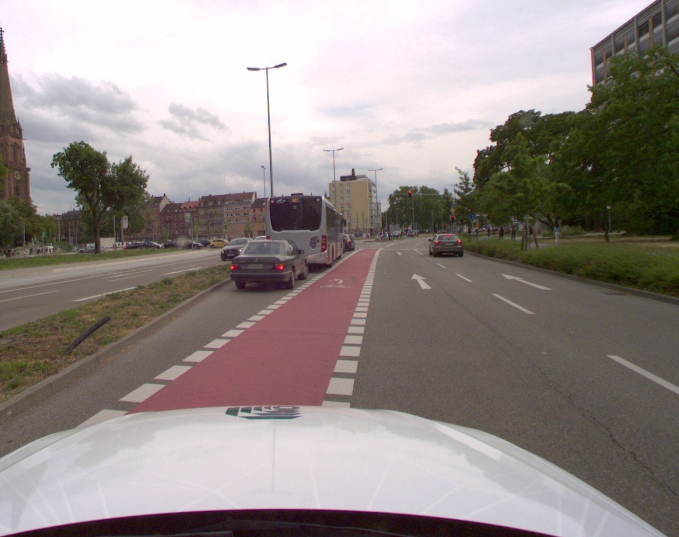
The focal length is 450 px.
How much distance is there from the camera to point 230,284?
1431 centimetres

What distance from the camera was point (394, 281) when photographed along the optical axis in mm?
15172

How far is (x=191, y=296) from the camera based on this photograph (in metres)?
10.5

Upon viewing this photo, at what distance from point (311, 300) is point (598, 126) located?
2686 centimetres

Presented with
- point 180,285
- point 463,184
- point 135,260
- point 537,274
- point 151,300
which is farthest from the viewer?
point 463,184

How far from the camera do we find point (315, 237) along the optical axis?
731 inches

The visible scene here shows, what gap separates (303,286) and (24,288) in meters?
11.9

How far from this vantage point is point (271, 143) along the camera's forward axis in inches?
1113

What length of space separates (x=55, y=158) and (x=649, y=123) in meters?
44.8

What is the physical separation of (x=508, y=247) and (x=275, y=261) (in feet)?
57.1

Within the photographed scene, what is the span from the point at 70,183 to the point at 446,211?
43304mm

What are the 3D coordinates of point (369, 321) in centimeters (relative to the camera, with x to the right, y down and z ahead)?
(43, 89, 831)

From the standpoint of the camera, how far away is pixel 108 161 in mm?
39443

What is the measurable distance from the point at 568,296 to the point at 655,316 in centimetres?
263

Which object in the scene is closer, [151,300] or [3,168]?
[151,300]

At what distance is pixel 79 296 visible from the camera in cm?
1224

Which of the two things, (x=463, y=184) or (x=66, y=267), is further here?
(x=463, y=184)

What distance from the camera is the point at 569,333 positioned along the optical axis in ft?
24.6

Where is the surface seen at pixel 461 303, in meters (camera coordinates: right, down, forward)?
(2.48, 0.72, 10.53)

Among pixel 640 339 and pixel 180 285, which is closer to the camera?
pixel 640 339

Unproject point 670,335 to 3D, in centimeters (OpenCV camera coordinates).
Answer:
(450, 89, 746)

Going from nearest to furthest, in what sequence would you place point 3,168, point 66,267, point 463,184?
point 66,267 < point 463,184 < point 3,168

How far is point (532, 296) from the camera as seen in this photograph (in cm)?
1159
